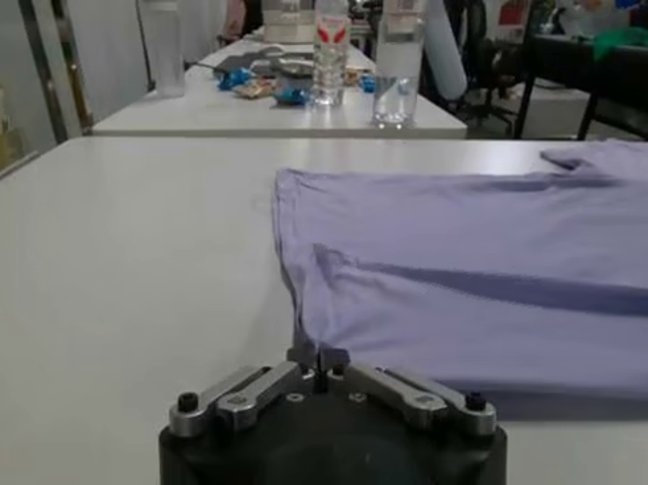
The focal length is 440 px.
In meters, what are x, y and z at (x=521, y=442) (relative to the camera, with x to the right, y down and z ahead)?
(0.089, 0.090, 0.201)

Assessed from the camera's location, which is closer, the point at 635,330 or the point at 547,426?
the point at 547,426

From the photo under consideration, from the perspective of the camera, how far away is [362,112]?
0.771 meters

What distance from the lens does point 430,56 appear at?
7.045ft

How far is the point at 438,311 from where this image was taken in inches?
11.37

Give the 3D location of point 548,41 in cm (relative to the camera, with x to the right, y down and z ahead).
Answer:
(132.0, -118.7, 267.8)

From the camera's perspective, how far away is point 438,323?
0.283 metres

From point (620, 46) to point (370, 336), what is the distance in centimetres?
257.6

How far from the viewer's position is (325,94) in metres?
0.819

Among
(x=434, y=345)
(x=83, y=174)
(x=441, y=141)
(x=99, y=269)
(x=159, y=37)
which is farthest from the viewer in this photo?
(x=159, y=37)

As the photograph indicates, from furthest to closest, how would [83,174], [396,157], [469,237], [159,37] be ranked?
[159,37] > [396,157] > [83,174] > [469,237]

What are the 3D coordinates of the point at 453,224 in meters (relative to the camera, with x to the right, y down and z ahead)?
(0.113, -0.016, 0.393)

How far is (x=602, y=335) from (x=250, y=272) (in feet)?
0.759

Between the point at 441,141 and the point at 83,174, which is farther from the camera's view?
the point at 441,141

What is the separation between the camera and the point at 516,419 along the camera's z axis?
21.1 cm

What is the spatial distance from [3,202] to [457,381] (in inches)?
17.30

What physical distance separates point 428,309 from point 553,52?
2906 millimetres

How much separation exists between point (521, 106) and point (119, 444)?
335.7 centimetres

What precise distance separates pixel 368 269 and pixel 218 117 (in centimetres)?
51.6

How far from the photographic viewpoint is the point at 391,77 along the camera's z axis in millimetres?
673

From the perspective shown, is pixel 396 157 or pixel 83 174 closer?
pixel 83 174

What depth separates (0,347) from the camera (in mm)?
237

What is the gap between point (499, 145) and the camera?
60.5 cm
